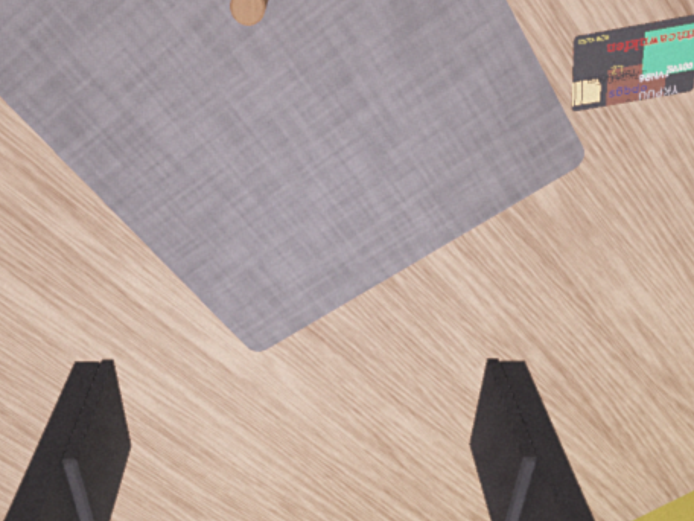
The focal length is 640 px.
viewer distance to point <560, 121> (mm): 476
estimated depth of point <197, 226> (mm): 503
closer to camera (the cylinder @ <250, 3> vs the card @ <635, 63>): cylinder
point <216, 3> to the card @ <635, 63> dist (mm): 292
